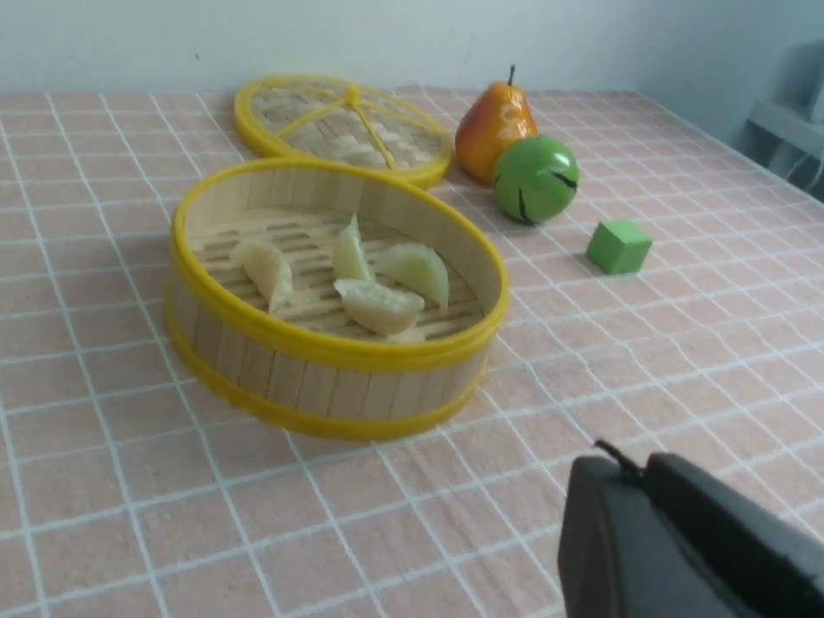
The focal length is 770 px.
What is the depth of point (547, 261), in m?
0.69
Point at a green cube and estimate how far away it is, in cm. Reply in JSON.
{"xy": [621, 243], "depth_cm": 66.3}
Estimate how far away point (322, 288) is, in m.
0.51
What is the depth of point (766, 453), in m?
0.52
